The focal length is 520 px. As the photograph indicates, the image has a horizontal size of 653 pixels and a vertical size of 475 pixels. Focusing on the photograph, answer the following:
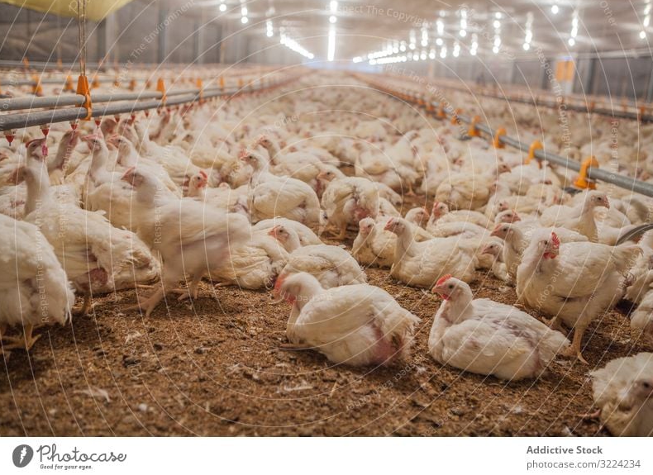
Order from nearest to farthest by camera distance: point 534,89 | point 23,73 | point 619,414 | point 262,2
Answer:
point 619,414 → point 23,73 → point 262,2 → point 534,89

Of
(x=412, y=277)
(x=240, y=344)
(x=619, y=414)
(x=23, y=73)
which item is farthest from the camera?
(x=23, y=73)

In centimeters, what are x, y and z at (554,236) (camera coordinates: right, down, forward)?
(119, 0, 272)

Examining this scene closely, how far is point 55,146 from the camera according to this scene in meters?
4.09

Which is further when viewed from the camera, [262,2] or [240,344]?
[262,2]

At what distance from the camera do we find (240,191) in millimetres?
4121

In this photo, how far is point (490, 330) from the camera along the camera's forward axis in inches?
95.7

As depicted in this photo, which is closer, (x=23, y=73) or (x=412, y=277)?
(x=412, y=277)

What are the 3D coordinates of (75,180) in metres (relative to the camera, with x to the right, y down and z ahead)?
(-1.74, -0.39, 3.60)

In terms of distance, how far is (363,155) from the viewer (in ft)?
20.6

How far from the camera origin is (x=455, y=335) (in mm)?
2465

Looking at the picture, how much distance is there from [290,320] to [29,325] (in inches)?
45.6

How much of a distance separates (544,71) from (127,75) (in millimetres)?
23264

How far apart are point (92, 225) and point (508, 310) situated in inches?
80.4

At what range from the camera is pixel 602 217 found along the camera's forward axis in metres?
3.97

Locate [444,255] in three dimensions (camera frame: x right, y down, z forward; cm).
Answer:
(77, 12, 339)

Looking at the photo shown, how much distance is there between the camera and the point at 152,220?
2.76 metres

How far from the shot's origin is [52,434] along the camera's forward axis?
1829mm

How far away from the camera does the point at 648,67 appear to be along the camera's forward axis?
18.6m

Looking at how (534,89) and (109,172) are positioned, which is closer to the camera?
(109,172)

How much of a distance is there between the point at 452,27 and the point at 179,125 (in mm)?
12041

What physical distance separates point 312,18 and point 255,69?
30.5 ft

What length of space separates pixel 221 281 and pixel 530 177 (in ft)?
11.9
